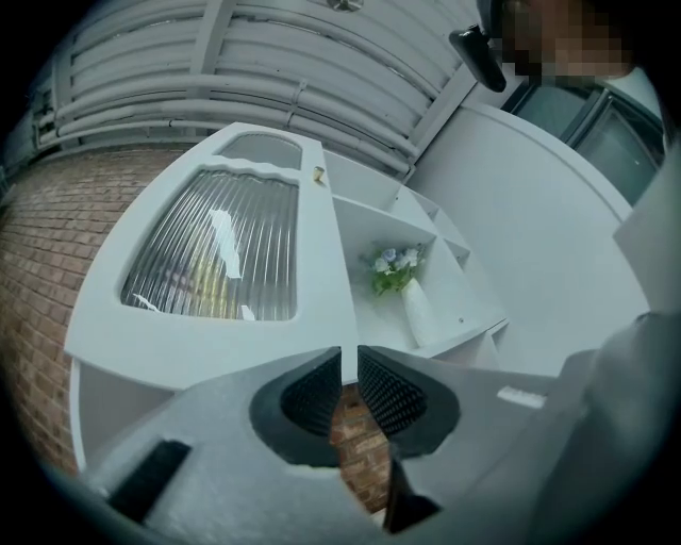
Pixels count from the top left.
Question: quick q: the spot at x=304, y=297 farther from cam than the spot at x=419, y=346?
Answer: no

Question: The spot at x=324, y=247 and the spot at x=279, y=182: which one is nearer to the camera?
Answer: The spot at x=324, y=247 is nearer.

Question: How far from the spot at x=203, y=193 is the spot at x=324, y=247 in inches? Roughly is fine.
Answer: approx 8 inches

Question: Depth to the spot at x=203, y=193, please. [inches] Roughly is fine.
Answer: Depth: 7 inches.

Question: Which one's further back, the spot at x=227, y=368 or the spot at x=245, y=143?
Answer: The spot at x=245, y=143 is farther.

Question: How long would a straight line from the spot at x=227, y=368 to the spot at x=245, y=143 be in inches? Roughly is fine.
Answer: About 18 inches.

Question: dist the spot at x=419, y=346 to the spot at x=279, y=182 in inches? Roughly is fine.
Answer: It comes to 20 inches.

